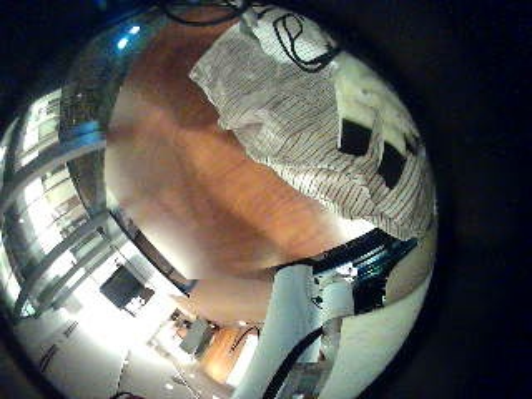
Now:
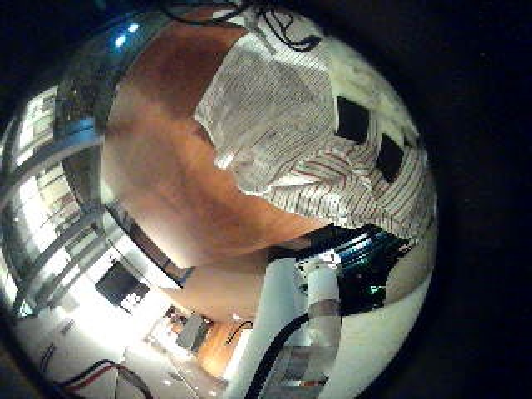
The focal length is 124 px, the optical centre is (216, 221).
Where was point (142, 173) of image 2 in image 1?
[146, 179]
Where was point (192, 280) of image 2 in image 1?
[197, 287]
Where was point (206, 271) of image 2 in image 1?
[213, 277]
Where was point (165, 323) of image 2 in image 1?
[169, 326]
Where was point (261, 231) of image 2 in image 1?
[273, 245]
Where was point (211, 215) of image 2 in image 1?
[221, 224]
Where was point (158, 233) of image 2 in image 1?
[163, 241]
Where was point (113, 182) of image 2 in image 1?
[117, 187]
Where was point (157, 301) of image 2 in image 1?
[162, 305]
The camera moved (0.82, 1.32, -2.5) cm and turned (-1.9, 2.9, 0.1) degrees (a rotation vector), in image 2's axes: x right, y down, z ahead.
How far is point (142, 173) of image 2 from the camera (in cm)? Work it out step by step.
Same point in image 1: (146, 179)
Lens distortion: too large to triangulate
Estimated depth ≈ 31.9 cm
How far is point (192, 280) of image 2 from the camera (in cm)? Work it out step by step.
Same point in image 1: (197, 287)
Lens distortion: small
With the camera's turn undone = (197, 287) rotated by (1.9, -2.9, -0.1) degrees = (191, 282)
Shift in y = 282 − 280 = 2 px, too small to triangulate
Estimated depth ≈ 258.7 cm
